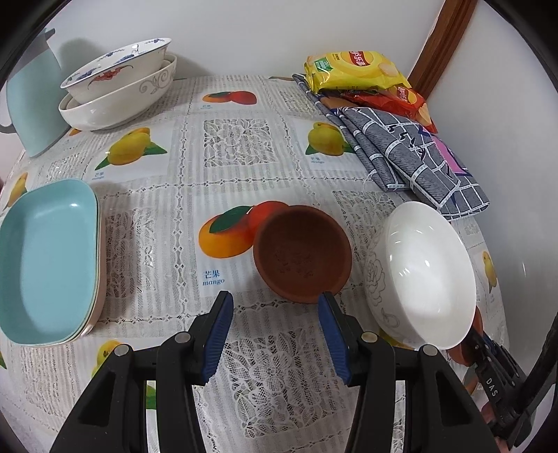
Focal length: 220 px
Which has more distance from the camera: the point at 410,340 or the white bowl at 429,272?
white bowl at 429,272
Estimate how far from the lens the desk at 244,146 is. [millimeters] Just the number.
220
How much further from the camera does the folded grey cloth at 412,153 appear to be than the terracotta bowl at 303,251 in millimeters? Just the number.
30
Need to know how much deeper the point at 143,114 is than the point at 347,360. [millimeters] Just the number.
160
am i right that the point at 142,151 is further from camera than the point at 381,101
no
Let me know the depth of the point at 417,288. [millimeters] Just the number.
179
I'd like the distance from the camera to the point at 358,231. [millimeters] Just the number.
197
